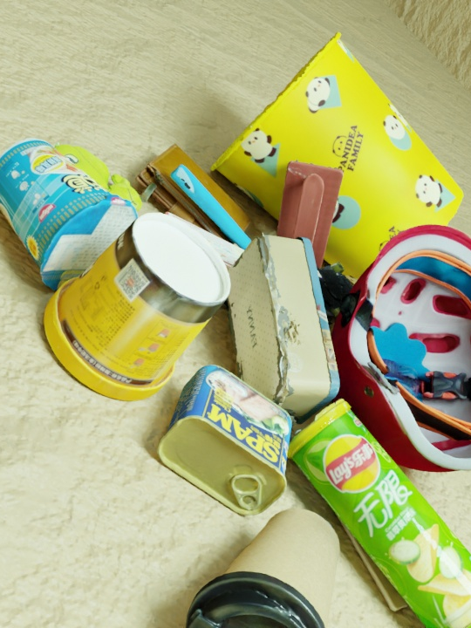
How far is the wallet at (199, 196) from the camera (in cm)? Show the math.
Opposite edges: (151, 160), (244, 247)
Real size ≈ 14.4 cm
Apparent size = √((244 − 151)² + (247 − 160)²) = 127 px
Focal length ≈ 800 px
Distance from the camera = focal length × real size / apparent size = 800 × 14.4 / 127 = 90.7 cm
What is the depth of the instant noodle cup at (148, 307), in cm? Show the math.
Opposite edges: (196, 231), (77, 381)
Real size ≈ 15.3 cm
Apparent size = √((196 − 77)² + (381 − 231)²) = 191 px
Distance from the camera = focal length × real size / apparent size = 800 × 15.3 / 191 = 64.1 cm
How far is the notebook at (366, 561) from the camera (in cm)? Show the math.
Opposite edges: (332, 402), (394, 612)
Real size ≈ 21.0 cm
Apparent size = √((394 − 332)² + (612 − 402)²) = 219 px
Distance from the camera = focal length × real size / apparent size = 800 × 21.0 / 219 = 76.7 cm
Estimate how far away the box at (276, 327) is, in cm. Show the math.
Opposite edges: (263, 234), (299, 421)
Real size ≈ 17.8 cm
Apparent size = √((299 − 263)² + (421 − 234)²) = 190 px
Distance from the camera = focal length × real size / apparent size = 800 × 17.8 / 190 = 74.9 cm
